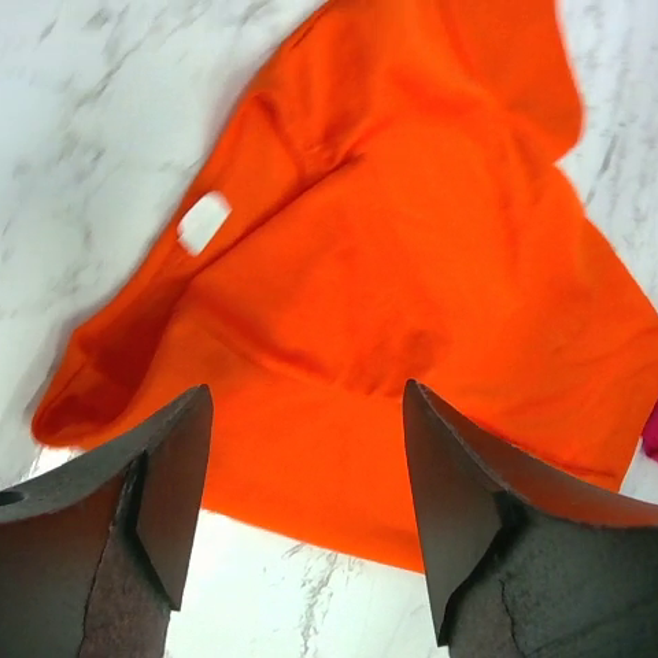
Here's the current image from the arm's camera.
[request] Suppose the small white tag near column 198, row 226 gets bumped rightward in the photo. Does that move it toward the centre? Format: JSON
[reply] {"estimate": "yes"}
[request] Would tapping the small white tag near column 198, row 226 from the left move it closer to the middle of the image? Format: JSON
[reply] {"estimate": "yes"}
